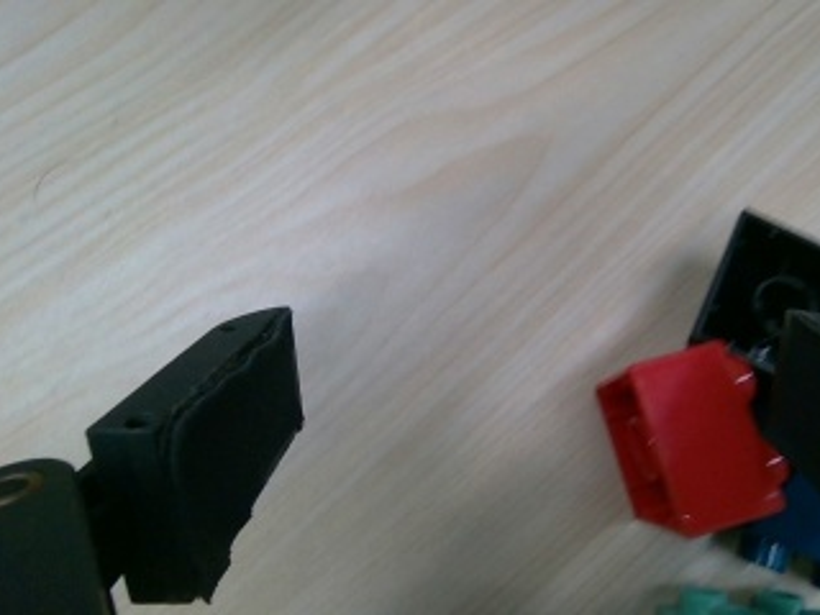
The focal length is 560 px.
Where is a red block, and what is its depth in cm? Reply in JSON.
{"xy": [690, 444], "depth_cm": 9.9}
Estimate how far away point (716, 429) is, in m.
0.100
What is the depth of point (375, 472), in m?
0.128
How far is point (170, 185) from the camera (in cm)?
14.6
